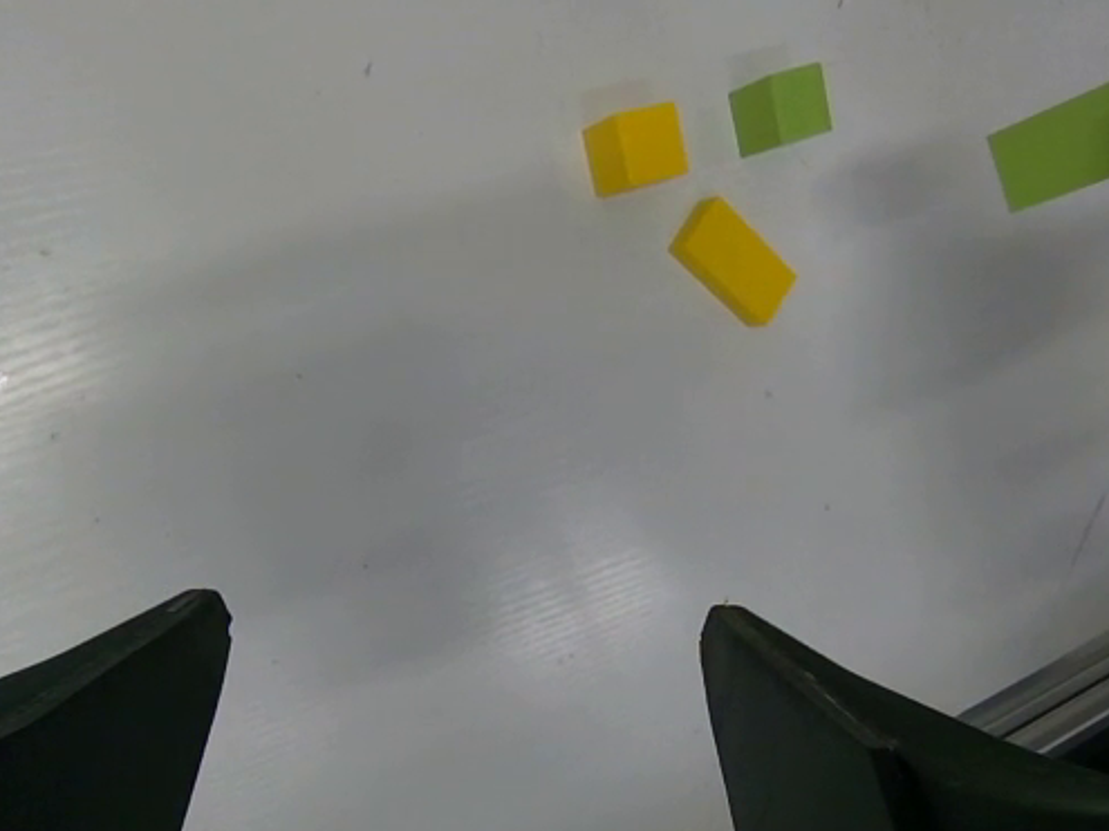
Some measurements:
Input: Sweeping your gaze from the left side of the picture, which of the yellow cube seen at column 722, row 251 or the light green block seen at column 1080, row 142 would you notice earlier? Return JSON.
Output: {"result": "the yellow cube"}
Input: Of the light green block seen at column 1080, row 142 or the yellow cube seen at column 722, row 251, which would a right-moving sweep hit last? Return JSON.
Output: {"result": "the light green block"}
